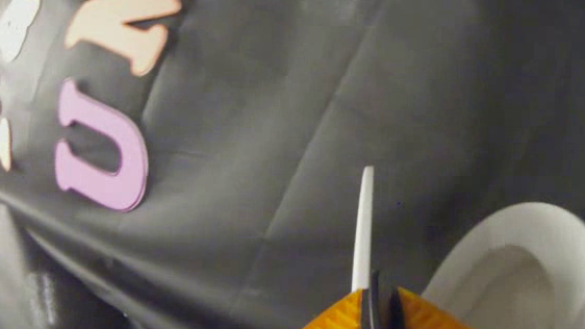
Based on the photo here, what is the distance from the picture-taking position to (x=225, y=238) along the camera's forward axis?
67.3 centimetres

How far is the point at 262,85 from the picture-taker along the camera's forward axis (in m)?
0.577

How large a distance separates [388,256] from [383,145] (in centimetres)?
24.3

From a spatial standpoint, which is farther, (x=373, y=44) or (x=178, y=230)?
(x=178, y=230)

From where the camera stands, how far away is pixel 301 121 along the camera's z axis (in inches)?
22.52

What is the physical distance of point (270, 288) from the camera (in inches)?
26.60

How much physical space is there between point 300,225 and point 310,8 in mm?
446

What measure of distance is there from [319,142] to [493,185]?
1.065ft

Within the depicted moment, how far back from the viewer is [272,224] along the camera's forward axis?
0.634 meters

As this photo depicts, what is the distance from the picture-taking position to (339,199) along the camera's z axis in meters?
0.587

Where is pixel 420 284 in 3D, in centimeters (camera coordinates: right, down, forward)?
(23.7, 28.1, 59.4)

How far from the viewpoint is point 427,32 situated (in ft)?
1.570

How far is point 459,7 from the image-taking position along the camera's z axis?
0.451 metres

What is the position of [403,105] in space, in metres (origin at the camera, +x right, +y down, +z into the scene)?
(0.179, -0.110, 0.519)

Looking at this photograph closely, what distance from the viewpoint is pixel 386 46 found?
50.3 cm

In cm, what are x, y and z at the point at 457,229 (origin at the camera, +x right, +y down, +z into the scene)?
(29.9, 14.5, 56.0)

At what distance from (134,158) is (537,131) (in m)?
0.819

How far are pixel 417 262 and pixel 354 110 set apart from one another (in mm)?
350

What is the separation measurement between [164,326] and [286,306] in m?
0.307
